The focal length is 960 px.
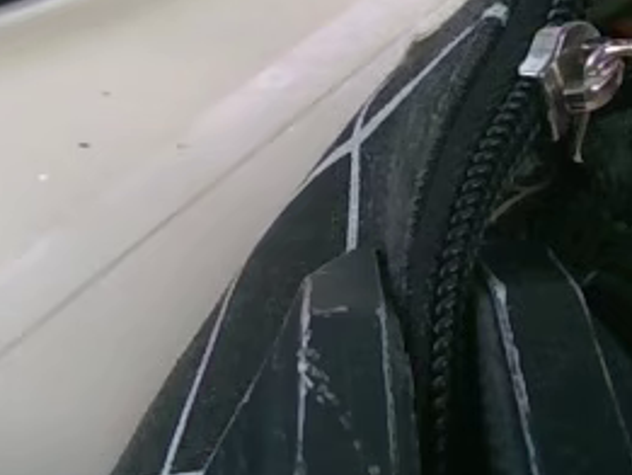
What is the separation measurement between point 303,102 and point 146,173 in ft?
0.159

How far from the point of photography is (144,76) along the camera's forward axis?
271 millimetres

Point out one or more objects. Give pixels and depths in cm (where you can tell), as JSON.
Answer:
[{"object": "grid pouch", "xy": [265, 340]}, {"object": "metal slider", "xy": [587, 81], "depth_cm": 8.6}]

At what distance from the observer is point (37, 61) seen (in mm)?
277

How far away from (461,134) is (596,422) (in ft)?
0.098

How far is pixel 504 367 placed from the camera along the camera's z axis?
0.070 metres

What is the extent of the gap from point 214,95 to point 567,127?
185 millimetres

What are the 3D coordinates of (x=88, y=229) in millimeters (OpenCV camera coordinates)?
(-53, -2, 227)

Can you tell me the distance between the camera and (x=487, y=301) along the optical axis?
0.251 ft

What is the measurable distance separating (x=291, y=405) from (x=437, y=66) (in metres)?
0.046

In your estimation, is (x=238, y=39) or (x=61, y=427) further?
(x=238, y=39)

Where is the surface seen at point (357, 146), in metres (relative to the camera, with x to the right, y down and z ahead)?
(0.005, -0.011, 0.115)

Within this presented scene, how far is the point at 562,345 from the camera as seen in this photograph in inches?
2.79

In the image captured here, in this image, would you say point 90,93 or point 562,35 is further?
point 90,93

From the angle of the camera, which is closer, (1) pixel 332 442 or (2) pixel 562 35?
(1) pixel 332 442

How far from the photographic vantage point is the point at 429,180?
8.4 centimetres

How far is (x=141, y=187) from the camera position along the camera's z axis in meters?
0.237

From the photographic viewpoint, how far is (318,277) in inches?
3.18
